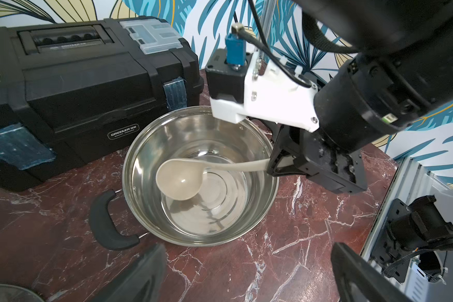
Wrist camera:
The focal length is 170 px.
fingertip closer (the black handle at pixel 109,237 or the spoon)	the black handle
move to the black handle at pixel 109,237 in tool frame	left 16.9 cm, down 9.6 cm and forward 8.2 cm
